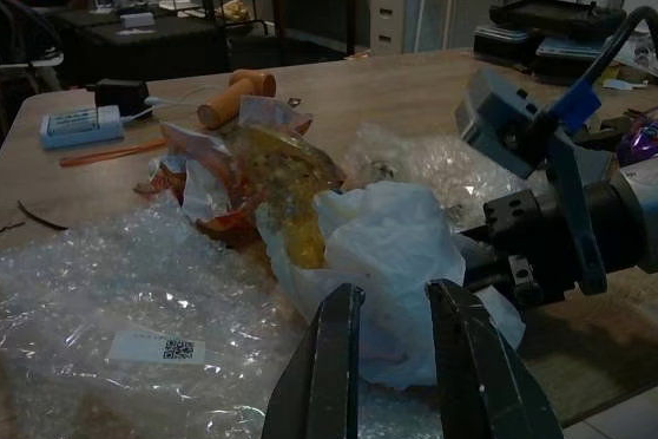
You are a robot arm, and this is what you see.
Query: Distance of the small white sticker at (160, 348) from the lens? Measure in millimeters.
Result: 224
